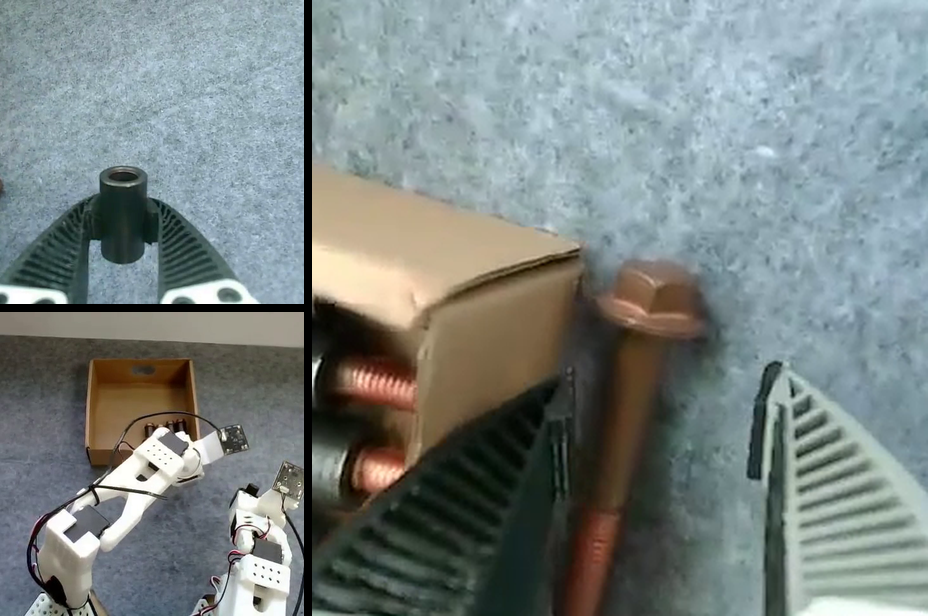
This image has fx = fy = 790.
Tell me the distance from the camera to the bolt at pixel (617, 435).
Roughly 15.0 cm.
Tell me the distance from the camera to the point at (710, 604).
Roughly 16.2 cm.
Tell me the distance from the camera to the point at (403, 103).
Roughly 15.8 cm.
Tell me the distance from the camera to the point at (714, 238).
Roughly 14.9 cm.
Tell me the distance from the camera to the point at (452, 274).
Roughly 10.6 cm.
